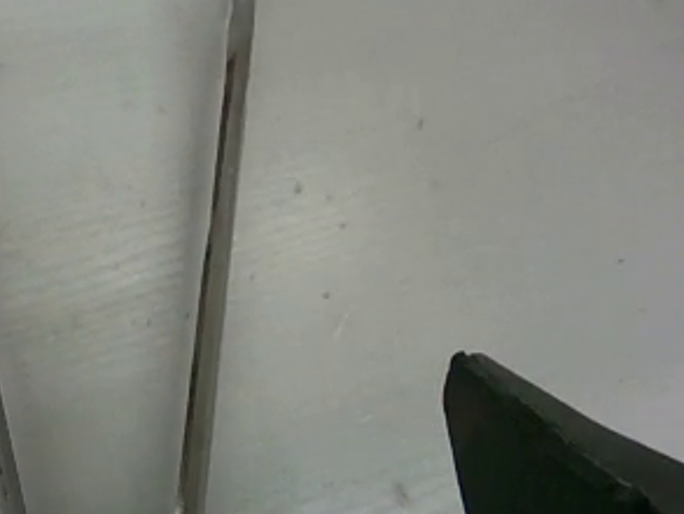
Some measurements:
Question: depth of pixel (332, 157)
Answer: about 26.0 cm

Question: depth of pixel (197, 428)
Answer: about 23.4 cm

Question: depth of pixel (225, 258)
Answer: about 24.4 cm

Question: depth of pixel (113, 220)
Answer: about 23.6 cm

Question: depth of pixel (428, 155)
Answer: about 27.1 cm

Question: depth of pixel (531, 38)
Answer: about 29.0 cm

